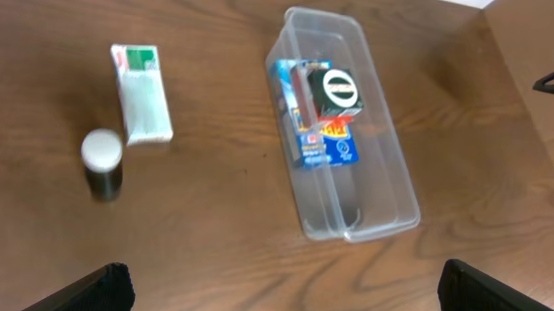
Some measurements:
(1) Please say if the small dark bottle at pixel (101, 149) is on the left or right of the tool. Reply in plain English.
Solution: In this image, the small dark bottle at pixel (101, 149) sits on the gripper's left.
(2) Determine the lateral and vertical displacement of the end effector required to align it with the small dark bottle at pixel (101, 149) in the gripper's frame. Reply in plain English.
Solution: The sideways and vertical offset from the gripper's axis to the small dark bottle at pixel (101, 149) is 0.146 metres left and 0.035 metres down.
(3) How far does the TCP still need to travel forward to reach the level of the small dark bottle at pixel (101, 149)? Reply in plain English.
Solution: In the pointing direction, the distance still to close between the jaws and the small dark bottle at pixel (101, 149) is 0.174 metres.
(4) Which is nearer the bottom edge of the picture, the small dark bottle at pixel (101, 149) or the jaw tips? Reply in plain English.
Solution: The jaw tips are nearer the bottom of the picture than the small dark bottle at pixel (101, 149).
